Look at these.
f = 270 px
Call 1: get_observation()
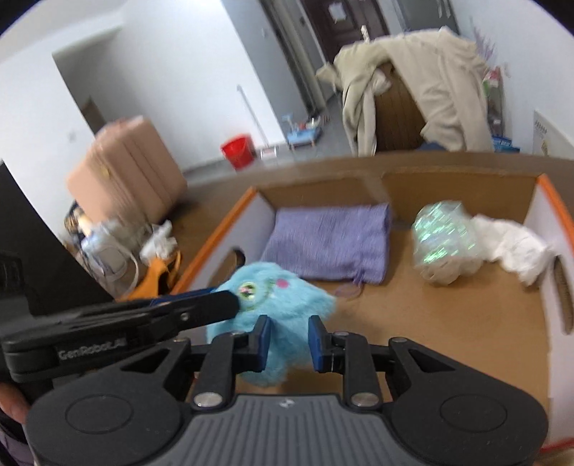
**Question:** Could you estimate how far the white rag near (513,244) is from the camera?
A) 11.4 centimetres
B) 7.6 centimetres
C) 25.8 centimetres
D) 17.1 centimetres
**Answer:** D)

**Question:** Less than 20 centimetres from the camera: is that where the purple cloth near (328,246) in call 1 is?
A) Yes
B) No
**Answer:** B)

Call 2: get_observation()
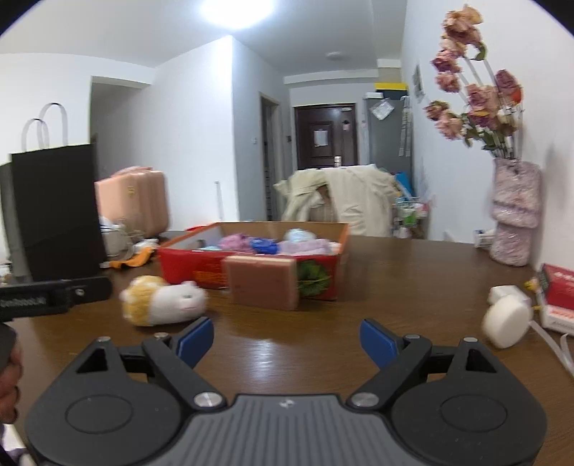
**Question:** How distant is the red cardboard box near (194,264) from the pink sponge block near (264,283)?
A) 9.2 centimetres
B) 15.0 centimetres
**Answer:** B)

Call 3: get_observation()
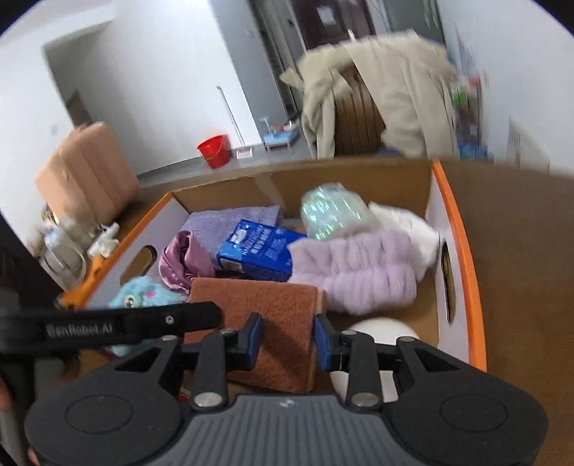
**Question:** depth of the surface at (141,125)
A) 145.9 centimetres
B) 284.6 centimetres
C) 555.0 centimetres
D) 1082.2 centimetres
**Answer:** B)

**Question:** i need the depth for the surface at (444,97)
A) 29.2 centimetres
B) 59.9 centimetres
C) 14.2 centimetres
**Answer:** B)

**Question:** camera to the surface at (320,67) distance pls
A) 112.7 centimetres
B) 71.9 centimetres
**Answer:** B)

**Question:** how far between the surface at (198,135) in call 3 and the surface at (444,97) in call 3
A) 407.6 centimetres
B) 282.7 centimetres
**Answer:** B)

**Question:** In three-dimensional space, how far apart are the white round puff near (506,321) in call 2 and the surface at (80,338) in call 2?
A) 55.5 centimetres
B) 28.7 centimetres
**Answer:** A)

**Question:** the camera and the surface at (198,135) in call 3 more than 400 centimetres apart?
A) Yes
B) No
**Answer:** B)

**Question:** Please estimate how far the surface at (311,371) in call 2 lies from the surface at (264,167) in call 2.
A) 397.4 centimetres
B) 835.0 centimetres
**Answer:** A)

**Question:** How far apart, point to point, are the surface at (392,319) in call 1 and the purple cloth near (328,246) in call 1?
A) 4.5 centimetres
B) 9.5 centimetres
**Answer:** B)

